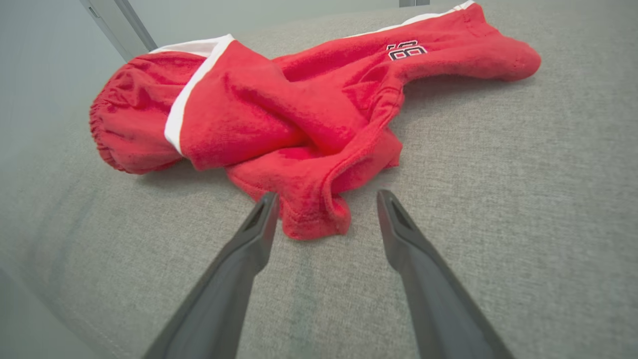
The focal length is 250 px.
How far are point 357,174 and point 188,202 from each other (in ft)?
0.415

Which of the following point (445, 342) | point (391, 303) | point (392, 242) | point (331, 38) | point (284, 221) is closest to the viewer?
point (445, 342)

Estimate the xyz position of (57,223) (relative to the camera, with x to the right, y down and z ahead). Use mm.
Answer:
(-245, 42, 218)

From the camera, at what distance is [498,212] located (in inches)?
4.63

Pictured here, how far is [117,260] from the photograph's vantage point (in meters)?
0.172

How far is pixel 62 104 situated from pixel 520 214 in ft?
3.794

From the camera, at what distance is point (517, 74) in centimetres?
15.9

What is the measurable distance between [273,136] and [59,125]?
16.82 inches

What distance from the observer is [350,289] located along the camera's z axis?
117 mm

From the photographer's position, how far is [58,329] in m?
0.160

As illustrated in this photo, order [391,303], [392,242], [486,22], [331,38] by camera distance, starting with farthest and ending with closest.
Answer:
[331,38]
[486,22]
[391,303]
[392,242]

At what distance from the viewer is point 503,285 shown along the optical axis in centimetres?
10.1

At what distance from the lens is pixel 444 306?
60 mm

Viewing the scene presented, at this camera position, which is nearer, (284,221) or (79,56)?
(284,221)

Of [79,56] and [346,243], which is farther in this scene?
[79,56]

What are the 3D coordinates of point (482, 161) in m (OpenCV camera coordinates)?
(0.090, -0.009, 0.135)

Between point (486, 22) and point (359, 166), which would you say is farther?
point (486, 22)

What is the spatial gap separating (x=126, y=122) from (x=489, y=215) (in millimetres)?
225

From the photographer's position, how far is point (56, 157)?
288 millimetres

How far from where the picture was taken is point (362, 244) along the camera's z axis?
12.7 centimetres

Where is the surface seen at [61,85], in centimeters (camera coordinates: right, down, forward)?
(-83.5, -29.9, 75.0)

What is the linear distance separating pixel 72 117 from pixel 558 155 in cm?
56.6

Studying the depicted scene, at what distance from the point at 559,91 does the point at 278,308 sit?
215mm
